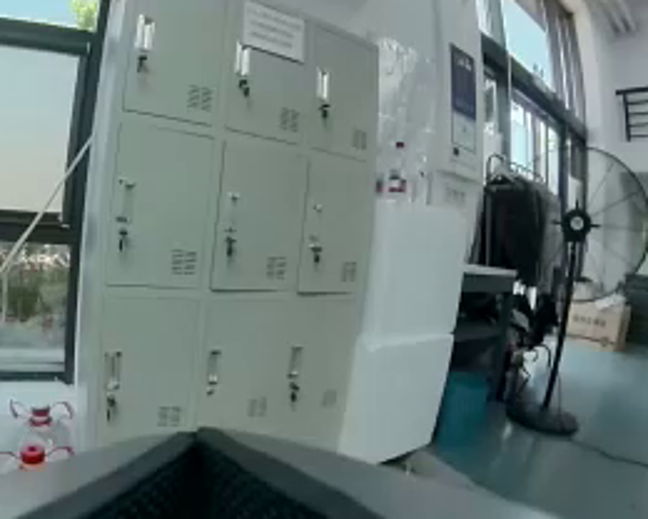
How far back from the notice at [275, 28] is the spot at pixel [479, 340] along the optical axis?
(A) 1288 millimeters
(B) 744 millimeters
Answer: (A) 1288 millimeters
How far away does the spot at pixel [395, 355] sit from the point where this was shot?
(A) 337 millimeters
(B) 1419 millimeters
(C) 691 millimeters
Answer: (B) 1419 millimeters
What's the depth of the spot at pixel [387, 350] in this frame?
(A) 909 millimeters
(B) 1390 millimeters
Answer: (B) 1390 millimeters
